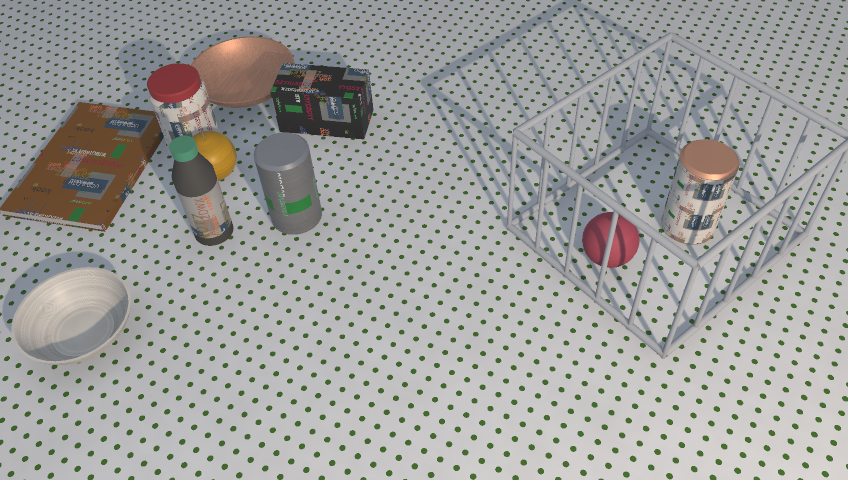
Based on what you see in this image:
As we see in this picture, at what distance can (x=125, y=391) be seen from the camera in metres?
0.881

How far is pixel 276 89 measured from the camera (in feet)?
3.569

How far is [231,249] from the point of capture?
1.006 meters

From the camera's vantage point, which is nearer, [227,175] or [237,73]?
[227,175]

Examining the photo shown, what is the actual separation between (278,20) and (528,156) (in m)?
0.511

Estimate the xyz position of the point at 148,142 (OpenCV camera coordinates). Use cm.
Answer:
(-38.8, -13.7, 112.1)

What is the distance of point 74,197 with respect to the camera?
1.058m

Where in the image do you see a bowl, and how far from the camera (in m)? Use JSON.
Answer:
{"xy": [72, 316], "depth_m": 0.944}

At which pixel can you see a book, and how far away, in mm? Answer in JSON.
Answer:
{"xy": [87, 167], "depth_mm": 1093}

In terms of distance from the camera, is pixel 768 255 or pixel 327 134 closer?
pixel 768 255

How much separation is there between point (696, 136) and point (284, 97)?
572 millimetres

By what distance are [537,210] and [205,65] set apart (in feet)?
1.841

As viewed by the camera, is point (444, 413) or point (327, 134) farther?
point (327, 134)

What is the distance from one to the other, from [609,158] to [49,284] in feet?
2.367

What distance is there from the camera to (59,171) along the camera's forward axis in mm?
1090

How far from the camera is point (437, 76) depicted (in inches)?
47.68

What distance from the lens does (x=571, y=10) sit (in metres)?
1.307

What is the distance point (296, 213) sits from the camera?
3.228ft

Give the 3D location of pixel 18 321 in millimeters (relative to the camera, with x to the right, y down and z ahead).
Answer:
(-460, 92, 903)
